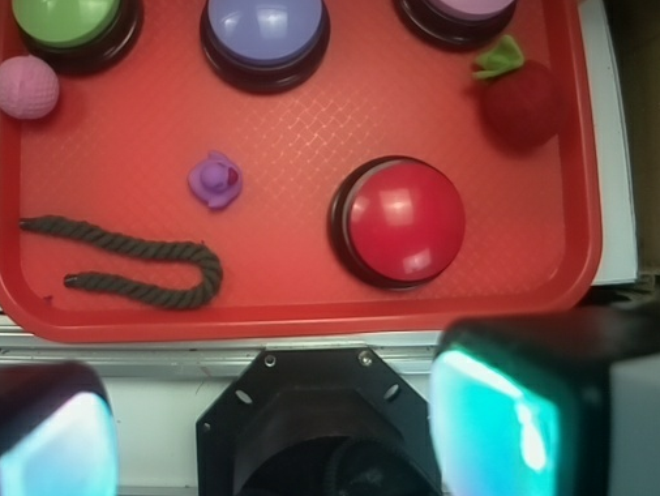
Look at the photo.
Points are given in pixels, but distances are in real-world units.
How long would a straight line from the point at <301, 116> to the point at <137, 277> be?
15.0 cm.
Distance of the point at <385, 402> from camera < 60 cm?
Yes.
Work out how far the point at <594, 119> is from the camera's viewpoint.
31.1 cm.
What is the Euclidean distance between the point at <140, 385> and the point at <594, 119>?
36.0 cm.
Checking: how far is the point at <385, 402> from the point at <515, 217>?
15.0 cm.
